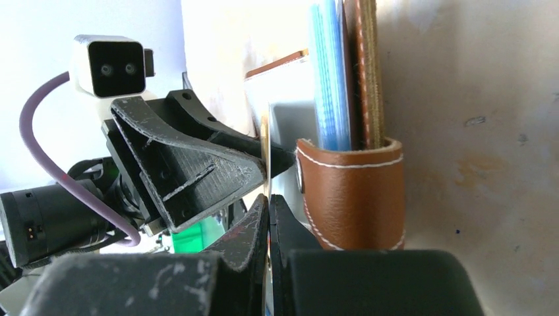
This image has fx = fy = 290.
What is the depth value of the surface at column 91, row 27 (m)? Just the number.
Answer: 0.532
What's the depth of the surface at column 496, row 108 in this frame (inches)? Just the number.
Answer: 3.0
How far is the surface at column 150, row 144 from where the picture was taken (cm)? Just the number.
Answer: 19.3
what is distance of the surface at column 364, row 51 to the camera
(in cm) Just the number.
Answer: 8.4
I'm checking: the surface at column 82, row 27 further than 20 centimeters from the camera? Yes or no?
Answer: yes
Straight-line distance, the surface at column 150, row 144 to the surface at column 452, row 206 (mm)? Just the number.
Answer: 178
